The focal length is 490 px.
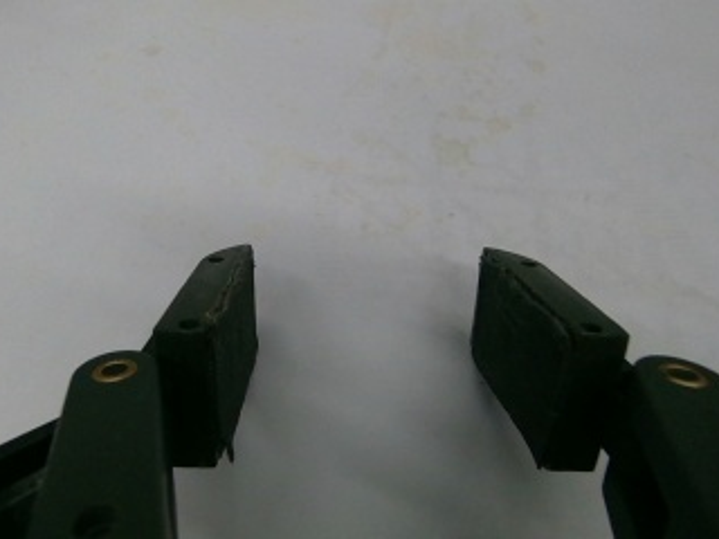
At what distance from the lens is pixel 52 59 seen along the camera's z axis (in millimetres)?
152

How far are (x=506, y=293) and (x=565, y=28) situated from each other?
0.460ft

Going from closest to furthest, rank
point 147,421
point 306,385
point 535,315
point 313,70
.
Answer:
point 147,421, point 535,315, point 306,385, point 313,70

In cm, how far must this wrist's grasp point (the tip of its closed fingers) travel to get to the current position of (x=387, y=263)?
1.9

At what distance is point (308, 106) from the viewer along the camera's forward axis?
0.152 m

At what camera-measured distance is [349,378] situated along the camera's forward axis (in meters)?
0.112

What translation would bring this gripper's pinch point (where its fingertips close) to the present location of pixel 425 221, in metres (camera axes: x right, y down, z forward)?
(0.017, -0.022, 0.022)

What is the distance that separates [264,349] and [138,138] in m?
0.077

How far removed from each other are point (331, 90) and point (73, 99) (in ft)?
0.265

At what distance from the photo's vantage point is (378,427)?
10.7 centimetres

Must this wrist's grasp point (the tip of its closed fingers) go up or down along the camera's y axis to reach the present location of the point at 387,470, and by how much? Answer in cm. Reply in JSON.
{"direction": "down", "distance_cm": 3.4}

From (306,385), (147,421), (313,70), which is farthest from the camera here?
(313,70)

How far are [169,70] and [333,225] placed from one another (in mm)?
80

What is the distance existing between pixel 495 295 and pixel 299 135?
0.266 ft

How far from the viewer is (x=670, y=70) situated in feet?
0.581

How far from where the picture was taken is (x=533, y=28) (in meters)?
0.182

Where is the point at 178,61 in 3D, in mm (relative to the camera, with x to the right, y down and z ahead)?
(-60, -69, 157)

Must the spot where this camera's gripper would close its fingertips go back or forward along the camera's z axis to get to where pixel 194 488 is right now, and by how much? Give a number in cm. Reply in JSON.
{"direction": "back", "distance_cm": 2.8}

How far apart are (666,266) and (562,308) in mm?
77

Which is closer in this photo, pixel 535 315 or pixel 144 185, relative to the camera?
pixel 535 315

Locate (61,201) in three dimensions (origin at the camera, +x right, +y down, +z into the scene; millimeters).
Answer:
(-81, -19, 127)

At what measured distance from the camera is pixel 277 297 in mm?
120

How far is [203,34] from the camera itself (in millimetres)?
164

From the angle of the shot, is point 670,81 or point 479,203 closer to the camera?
point 479,203

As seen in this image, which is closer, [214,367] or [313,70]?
[214,367]

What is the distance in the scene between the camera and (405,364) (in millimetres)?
115

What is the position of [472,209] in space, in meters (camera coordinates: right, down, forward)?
(0.031, -0.017, 0.139)
